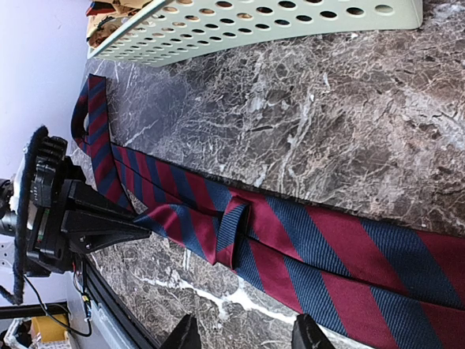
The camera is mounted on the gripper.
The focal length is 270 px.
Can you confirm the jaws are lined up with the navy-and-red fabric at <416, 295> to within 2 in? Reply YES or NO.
NO.
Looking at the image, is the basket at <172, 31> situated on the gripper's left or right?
Left.
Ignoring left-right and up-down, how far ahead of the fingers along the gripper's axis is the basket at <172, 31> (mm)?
Approx. 133 mm.
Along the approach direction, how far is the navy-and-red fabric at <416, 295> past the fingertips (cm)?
Approx. 0.6 cm.
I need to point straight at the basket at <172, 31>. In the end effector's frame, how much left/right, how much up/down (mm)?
52 mm to the left / 118 mm up.
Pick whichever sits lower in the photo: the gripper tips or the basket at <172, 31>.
The gripper tips.
